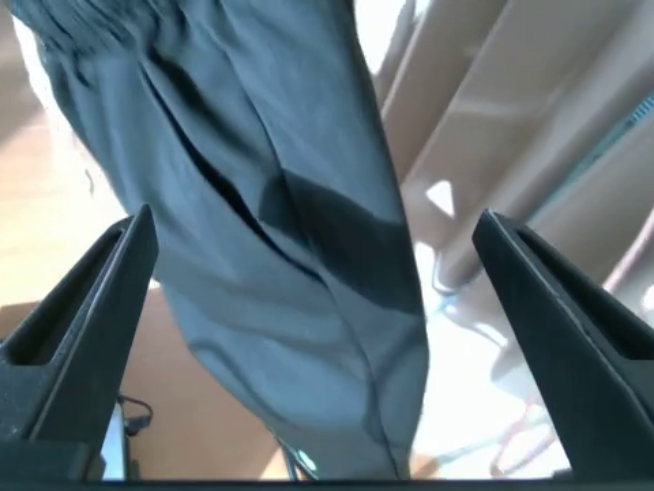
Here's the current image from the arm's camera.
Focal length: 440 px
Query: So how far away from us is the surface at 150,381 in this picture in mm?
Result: 1118
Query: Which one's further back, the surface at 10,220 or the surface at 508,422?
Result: surface at 10,220
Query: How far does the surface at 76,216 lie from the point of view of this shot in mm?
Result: 1334
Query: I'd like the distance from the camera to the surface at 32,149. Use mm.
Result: 1439
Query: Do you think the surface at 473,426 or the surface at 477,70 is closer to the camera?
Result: surface at 477,70
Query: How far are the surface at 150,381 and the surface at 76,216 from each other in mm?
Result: 603
